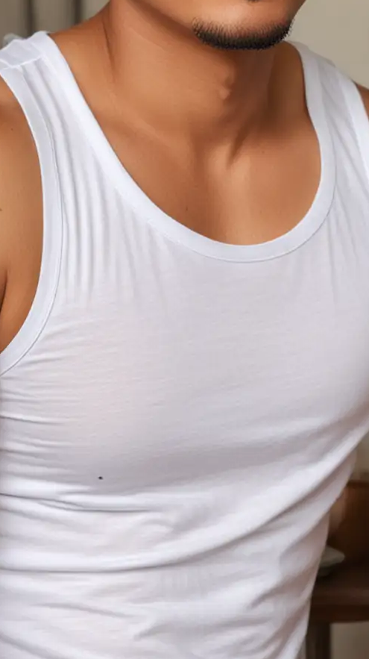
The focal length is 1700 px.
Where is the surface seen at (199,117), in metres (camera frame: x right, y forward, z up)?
(0.01, 1.37, 0.17)

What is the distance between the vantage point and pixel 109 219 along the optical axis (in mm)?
1262

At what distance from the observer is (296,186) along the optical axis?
1.38 metres

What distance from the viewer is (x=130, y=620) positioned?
1258 mm

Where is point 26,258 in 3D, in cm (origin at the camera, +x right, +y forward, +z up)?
(-11, 121, 5)

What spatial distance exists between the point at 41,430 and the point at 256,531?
197mm

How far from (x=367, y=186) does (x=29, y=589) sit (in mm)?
430

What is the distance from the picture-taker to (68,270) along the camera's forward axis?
1.22 metres

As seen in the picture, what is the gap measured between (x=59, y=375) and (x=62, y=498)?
10 centimetres

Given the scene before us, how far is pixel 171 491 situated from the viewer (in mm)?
1276

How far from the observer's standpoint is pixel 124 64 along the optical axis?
4.43 feet

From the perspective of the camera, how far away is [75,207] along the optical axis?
1.25 metres

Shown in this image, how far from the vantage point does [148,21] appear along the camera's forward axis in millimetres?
1330

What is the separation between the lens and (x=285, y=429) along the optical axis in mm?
1313

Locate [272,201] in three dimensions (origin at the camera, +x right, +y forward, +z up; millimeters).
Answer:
(71, 1367, 103)

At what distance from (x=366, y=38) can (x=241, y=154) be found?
1719 mm

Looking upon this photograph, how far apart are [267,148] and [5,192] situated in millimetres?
290

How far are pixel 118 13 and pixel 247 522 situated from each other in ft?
1.36
